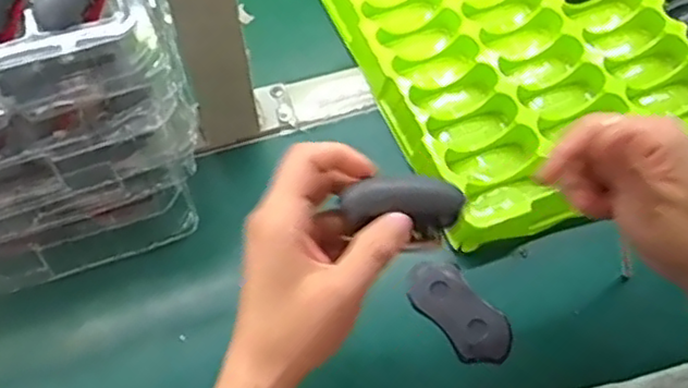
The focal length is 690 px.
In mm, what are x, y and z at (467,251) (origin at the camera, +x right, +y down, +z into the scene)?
(88, 40, 490)

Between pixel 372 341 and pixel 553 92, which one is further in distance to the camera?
pixel 553 92

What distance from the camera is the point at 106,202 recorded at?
46.1 centimetres

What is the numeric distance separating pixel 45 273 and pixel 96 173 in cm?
7.8

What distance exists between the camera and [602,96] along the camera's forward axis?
1.721 ft

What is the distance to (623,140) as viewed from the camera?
33.6 centimetres

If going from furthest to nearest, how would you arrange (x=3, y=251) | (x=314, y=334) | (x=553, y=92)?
1. (x=553, y=92)
2. (x=3, y=251)
3. (x=314, y=334)

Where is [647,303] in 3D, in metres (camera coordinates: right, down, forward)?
(0.210, 0.076, 0.478)

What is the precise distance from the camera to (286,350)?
0.323 meters

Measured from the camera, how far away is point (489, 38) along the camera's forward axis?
1.863 ft

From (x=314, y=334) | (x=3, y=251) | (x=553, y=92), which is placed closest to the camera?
(x=314, y=334)

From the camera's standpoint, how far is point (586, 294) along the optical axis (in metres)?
0.479

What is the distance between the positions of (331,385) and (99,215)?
0.192 metres

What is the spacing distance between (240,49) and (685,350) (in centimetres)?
35.5

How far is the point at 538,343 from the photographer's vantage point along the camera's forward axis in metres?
0.467

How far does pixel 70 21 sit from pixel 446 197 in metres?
0.207

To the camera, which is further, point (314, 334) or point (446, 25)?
point (446, 25)

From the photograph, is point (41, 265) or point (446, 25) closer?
point (41, 265)

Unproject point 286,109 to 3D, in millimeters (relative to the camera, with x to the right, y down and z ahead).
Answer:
(-45, -66, 541)

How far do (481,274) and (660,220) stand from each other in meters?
0.160

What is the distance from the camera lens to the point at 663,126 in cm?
34.6

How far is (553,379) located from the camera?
456 mm
